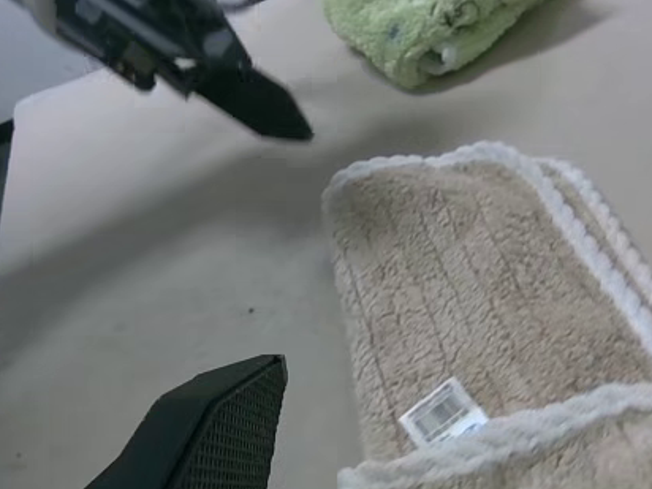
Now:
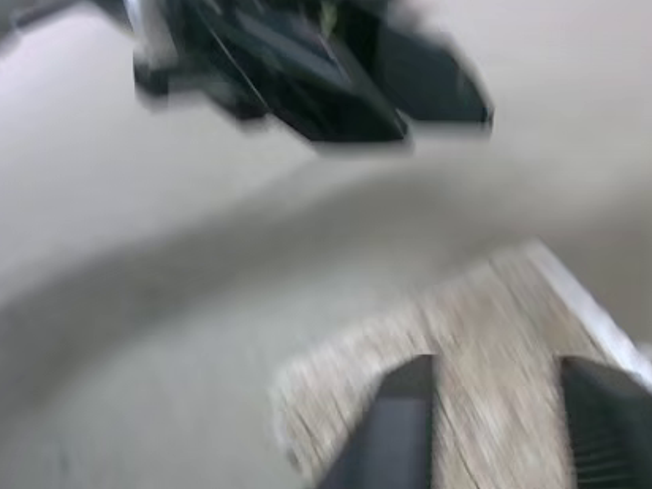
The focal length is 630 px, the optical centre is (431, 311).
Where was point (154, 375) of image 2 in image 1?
hidden
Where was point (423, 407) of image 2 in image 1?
on the gripper
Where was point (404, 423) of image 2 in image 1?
on the gripper
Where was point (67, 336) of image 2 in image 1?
[159, 344]
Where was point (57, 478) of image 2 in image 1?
out of view
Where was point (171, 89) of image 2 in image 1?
moved
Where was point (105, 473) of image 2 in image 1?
out of view
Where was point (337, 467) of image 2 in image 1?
on the gripper
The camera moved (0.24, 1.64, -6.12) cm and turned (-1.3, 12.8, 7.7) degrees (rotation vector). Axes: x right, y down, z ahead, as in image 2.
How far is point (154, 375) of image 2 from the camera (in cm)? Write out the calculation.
In image 1: hidden, so can't triangulate
Estimated depth ≈ 28.0 cm
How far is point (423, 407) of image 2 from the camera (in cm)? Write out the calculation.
In image 1: it moves with the camera, so can't triangulate
Estimated depth ≈ 8.0 cm
